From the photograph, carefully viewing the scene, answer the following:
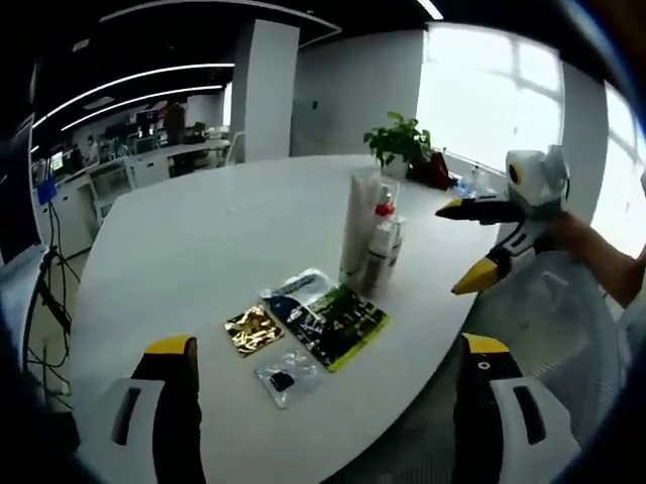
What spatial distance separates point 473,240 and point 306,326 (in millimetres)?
548

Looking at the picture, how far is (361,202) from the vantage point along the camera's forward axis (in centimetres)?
26.2

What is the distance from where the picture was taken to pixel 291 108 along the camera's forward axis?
2.616 m

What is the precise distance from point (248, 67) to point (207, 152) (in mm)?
1646

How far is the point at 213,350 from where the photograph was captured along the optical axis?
0.215 meters

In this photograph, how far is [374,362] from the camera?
0.750 ft

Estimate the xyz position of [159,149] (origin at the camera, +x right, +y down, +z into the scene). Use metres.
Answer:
(-2.392, -1.315, 2.128)

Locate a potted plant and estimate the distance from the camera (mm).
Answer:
(401, 151), 947 mm

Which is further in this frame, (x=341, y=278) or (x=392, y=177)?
(x=392, y=177)

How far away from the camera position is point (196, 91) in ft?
12.583

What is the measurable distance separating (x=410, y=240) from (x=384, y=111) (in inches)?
100.37

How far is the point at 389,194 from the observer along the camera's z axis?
11.89 inches

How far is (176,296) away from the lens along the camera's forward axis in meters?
0.274

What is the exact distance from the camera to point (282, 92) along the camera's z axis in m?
2.381

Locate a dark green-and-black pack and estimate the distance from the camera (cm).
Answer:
(326, 315), 28.6 cm

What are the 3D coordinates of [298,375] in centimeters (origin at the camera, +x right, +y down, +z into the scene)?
(-3.4, 15.2, 20.7)

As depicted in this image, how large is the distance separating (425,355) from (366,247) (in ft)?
0.571

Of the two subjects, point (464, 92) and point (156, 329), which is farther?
point (464, 92)
